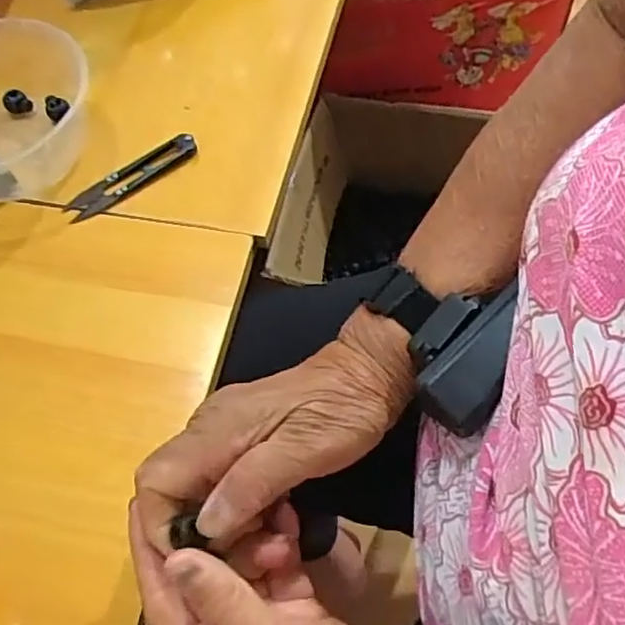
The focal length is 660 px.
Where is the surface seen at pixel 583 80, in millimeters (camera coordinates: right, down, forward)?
(118, -101, 289)

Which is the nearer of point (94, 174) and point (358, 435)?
point (358, 435)

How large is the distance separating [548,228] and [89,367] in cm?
28.7

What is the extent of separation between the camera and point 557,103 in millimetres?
294

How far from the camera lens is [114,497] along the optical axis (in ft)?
1.196

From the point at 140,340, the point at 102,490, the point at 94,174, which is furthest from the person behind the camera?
the point at 94,174

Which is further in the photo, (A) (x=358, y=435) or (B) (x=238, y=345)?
(B) (x=238, y=345)

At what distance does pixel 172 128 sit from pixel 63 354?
0.328 m

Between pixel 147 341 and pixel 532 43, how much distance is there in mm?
718

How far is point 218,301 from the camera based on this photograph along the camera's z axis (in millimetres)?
423

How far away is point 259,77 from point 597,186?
0.498 meters

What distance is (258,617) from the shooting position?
25.8 centimetres

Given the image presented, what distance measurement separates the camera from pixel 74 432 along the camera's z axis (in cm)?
38.6

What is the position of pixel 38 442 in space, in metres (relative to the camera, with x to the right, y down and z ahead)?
(-0.161, 0.076, 0.385)

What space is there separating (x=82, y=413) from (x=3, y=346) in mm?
72

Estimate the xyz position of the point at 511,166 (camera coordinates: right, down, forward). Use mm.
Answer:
(90, -66, 302)

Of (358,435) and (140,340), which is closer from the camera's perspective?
(358,435)

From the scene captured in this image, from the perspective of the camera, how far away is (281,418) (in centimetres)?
28.1

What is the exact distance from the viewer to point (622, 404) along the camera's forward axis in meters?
0.188

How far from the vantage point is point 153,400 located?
39.0 centimetres

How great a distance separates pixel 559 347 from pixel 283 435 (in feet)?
0.386

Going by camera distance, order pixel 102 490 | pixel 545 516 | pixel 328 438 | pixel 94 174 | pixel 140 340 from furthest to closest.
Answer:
pixel 94 174 > pixel 140 340 > pixel 102 490 > pixel 328 438 > pixel 545 516

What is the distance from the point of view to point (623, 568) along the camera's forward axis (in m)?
0.176
